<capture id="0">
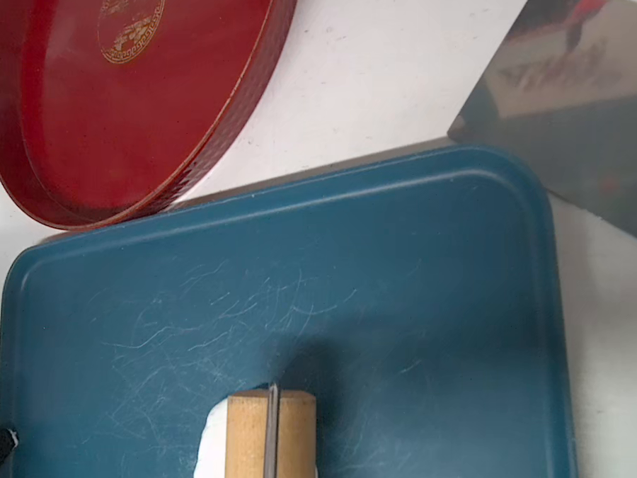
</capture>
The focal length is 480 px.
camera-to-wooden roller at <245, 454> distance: 176 mm.
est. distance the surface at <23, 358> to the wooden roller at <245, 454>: 264 mm.
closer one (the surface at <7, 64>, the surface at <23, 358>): The surface at <23, 358>.
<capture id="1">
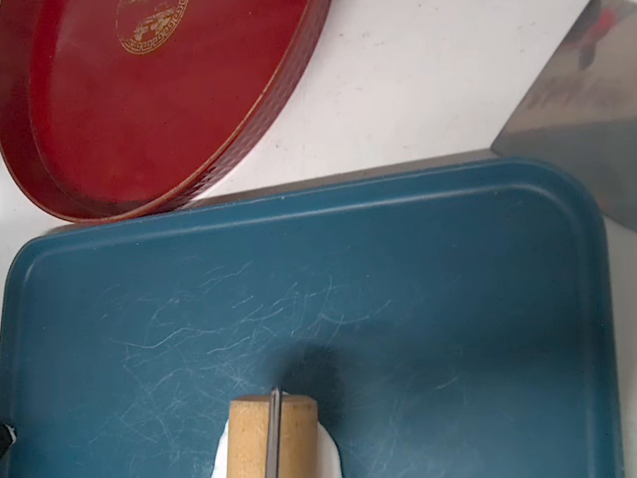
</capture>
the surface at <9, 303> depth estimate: 343 mm.
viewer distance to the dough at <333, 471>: 203 mm.
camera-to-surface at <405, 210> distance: 227 mm.
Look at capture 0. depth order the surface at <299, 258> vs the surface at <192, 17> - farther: The surface at <192, 17>.
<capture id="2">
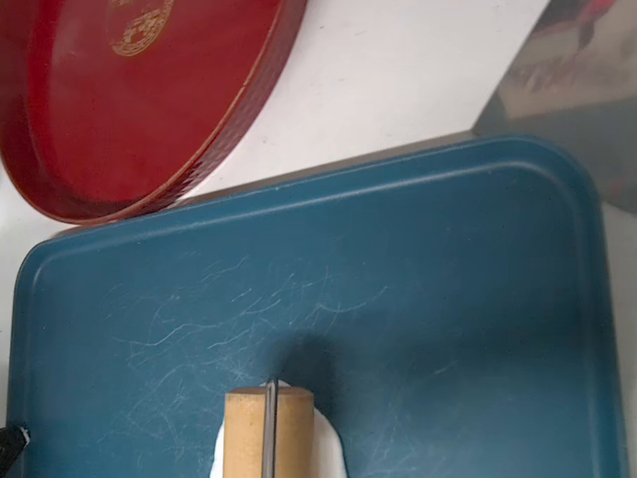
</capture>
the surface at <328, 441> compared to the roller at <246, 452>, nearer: The roller at <246, 452>.
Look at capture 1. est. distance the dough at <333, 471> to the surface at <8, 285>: 282 mm.
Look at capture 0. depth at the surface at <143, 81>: 332 mm.
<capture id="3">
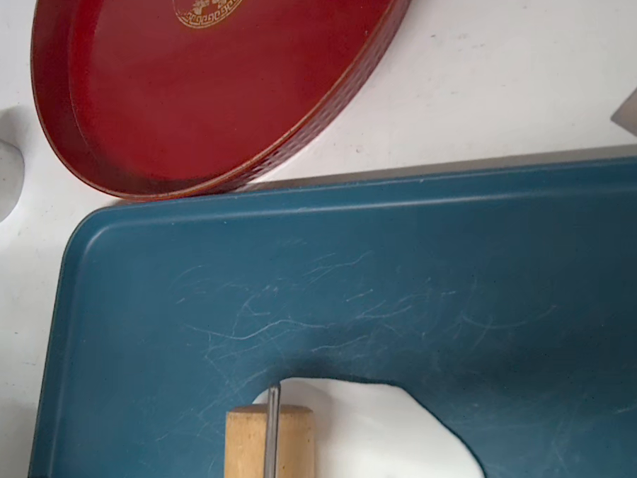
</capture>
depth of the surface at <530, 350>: 193 mm.
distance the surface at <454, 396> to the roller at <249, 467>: 91 mm.
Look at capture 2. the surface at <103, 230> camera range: 321 mm.
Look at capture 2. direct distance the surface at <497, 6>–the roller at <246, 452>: 207 mm.
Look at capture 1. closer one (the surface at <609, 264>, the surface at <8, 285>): The surface at <609, 264>.
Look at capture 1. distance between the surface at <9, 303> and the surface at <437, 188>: 314 mm.
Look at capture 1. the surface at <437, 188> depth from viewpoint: 220 mm.
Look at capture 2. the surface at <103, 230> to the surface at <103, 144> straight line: 62 mm.
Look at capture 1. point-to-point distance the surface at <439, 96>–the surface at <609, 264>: 103 mm.
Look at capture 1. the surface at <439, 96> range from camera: 235 mm.
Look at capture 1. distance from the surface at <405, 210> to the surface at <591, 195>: 75 mm.
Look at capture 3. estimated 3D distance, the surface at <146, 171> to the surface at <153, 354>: 113 mm.
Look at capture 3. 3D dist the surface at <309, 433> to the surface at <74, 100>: 309 mm.
